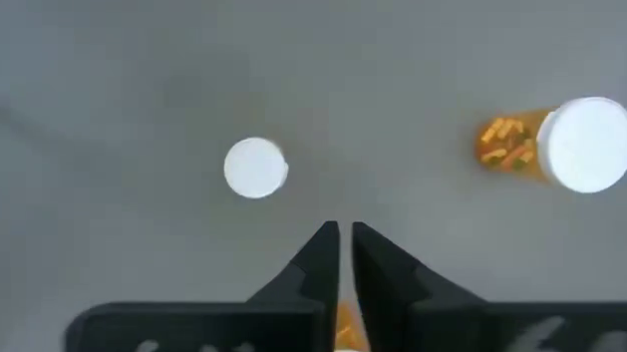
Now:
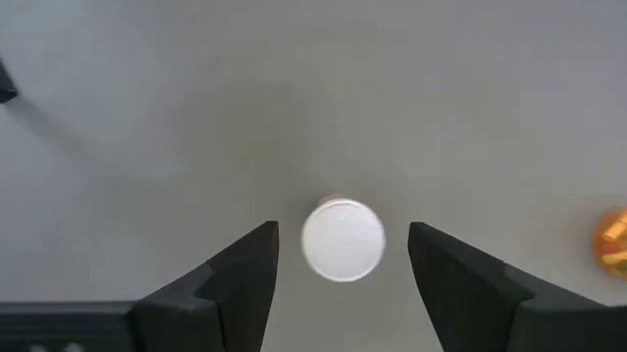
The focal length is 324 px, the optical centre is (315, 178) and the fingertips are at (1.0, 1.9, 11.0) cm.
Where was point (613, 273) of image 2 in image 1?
[491, 169]
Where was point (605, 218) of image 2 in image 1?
[481, 128]
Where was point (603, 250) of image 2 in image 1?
[481, 152]
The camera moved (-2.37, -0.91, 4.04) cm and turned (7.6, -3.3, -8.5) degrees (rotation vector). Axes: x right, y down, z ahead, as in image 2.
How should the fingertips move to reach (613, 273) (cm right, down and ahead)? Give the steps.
In image 1: (491, 169)
Lens distortion: small
Without the rotation = (491, 169) rotated by (-7.6, 3.3, 8.5) degrees = (514, 241)
Shift in x = 514 - 613 = -99 px
Pixels from centre = 514 - 315 = 199 px
Depth = (focal length * move right - pixels from centre * move ahead) / shift = (324 * (-2.37) - 199 * 4.04) / (-99) = (-767.88 - 803.96) / (-99) = -1571.84 / (-99) = 15.9 cm
Right of the camera ~ 14.8 cm
Down from the camera ~ 4.7 cm
Offset = (right, down, depth) - fingertips = (14.8, 4.7, 15.9) - (1.0, 1.9, 11.0) = (13.8, 2.8, 4.9) cm
Is that point where the fingertips would close? no
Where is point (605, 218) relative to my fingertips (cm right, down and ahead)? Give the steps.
In image 1: (481, 128)
Lens distortion: small
Without the rotation = (481, 128) rotated by (-7.6, 3.3, 8.5) degrees = (507, 197)
Shift in x = 507 - 605 = -98 px
Pixels from centre = 507 - 315 = 192 px
Depth = (focal length * move right - pixels from centre * move ahead) / shift = (324 * (-2.37) - 192 * 4.04) / (-98) = (-767.88 - 775.68) / (-98) = -1543.56 / (-98) = 15.8 cm
Right of the camera ~ 14.3 cm
Down from the camera ~ 2.0 cm
Offset = (right, down, depth) - fingertips = (14.3, 2.0, 15.8) - (1.0, 1.9, 11.0) = (13.3, 0.1, 4.8) cm
Is that point where the fingertips would close? no
